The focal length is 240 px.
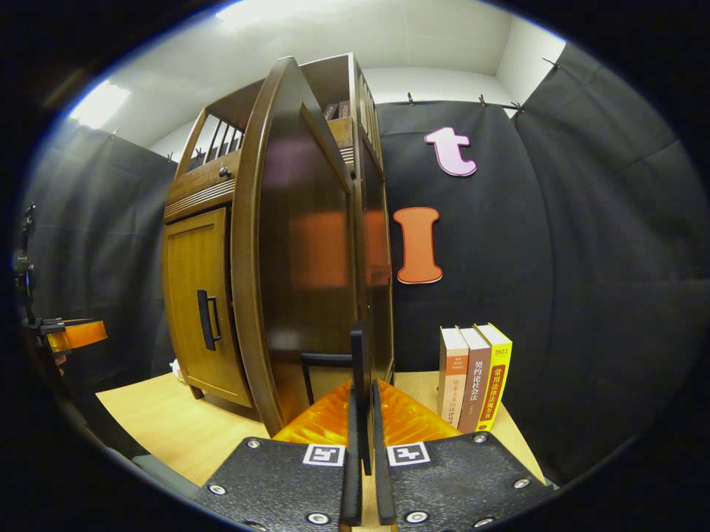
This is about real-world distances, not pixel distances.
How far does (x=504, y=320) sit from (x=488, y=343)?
50.6 centimetres

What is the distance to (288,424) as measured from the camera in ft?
0.269

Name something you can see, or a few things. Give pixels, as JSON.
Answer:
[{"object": "table", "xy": [160, 421]}]

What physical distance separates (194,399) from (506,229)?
1.334 metres

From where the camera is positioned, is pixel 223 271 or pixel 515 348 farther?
pixel 515 348

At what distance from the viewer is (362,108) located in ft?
1.504

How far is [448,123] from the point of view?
847 millimetres

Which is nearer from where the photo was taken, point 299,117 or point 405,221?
point 299,117

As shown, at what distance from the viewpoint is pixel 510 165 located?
762 millimetres

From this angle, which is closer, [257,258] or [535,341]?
[257,258]

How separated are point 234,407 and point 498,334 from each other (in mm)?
762

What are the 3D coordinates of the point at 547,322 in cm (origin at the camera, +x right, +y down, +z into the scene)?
(76.4, 25.0, 68.1)

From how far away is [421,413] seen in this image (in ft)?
0.285

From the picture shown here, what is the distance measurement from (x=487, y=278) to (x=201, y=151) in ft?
6.053

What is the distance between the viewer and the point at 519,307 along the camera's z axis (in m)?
0.733

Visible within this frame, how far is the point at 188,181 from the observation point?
1.670 feet

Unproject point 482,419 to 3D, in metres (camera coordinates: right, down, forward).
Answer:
(0.268, 0.368, 0.343)

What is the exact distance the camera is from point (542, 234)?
713 millimetres
